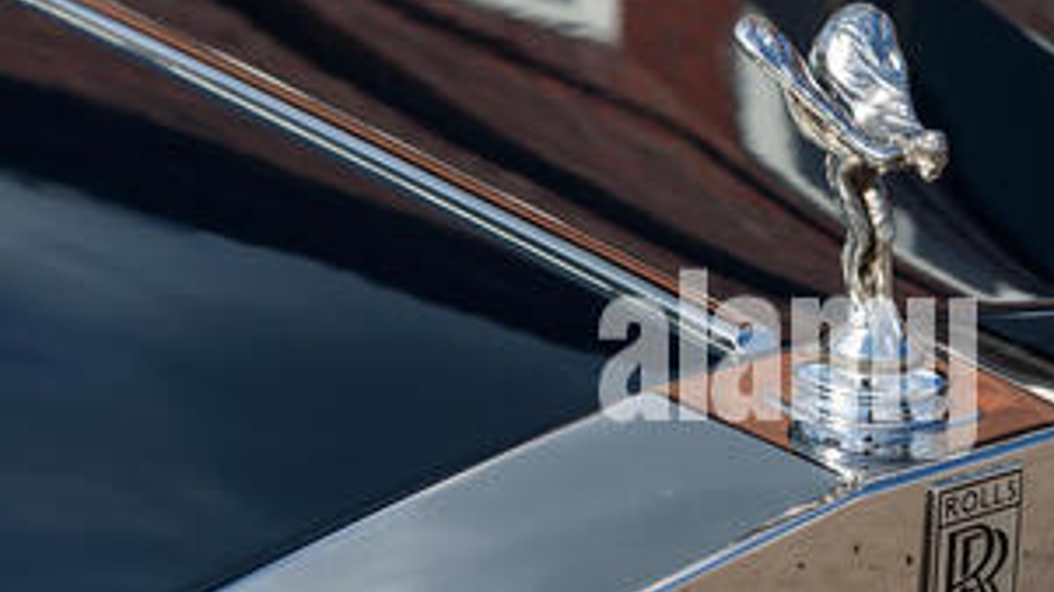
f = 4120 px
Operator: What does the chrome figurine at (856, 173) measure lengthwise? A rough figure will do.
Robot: 119 mm
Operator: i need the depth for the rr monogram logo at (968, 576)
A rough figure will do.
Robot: 1067 mm
